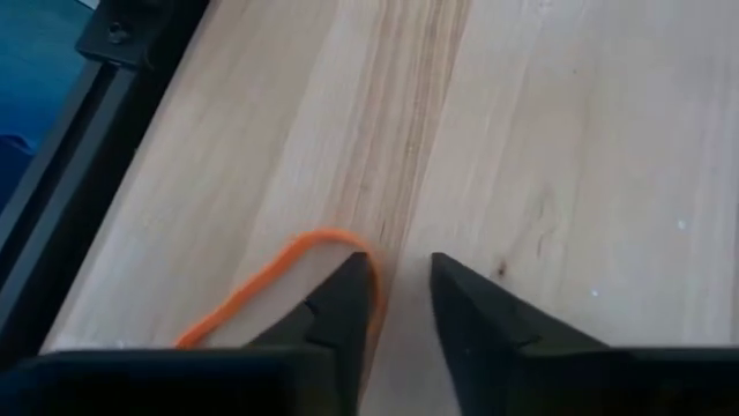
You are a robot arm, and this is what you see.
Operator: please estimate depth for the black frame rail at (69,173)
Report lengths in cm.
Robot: I'd estimate 11.5 centimeters.
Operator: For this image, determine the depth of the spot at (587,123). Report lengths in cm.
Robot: Around 11.6 centimeters.
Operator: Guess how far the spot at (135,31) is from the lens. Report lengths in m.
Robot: That's 0.124 meters.
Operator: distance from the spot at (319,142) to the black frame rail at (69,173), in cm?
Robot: Roughly 7.7 centimeters.
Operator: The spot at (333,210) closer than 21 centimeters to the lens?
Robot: yep
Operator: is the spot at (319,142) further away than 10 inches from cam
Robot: nope
